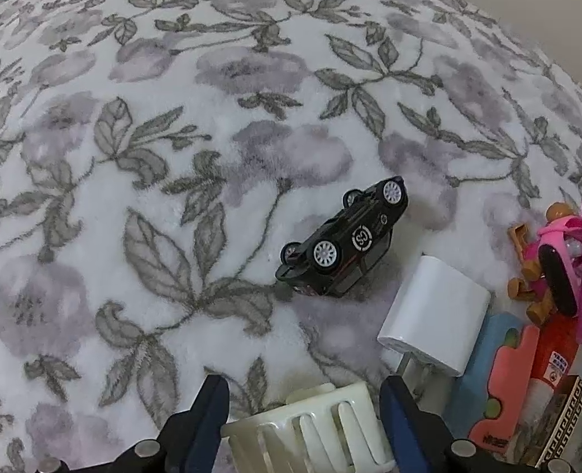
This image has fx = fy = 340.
Let me know the depth of the spot at column 237, row 330. Report lengths in meters.
Answer:
From the viewpoint of this photo, the spot at column 237, row 330 is 0.150 m away.
How far from the camera would you say the spot at column 211, row 40 is (meters)?
Answer:
From where the picture was taken, the spot at column 211, row 40 is about 0.224 m away.
How much more remote from the camera is the spot at column 243, row 270 than the spot at column 266, row 434 (meters)?
Answer:
Measured from the camera, the spot at column 243, row 270 sits behind the spot at column 266, row 434 by 0.066 m.
The spot at column 42, row 274 is it farther from camera than the spot at column 300, row 73? Return a boolean.
Answer:
False
Distance of the spot at column 184, row 129 from the lens (meters)?
Answer:
Along the camera's viewing axis, the spot at column 184, row 129 is 0.189 m out.
From the spot at column 42, row 274, how far is the spot at column 211, row 40 (meters)?
Answer:
From the spot at column 42, row 274 to the spot at column 211, row 40 it is 0.195 m.
how far between the spot at column 237, row 330 and the spot at column 243, row 270
Report lengths in meters.
Answer:
Measured in 3D, the distance from the spot at column 237, row 330 to the spot at column 243, row 270 is 0.029 m.
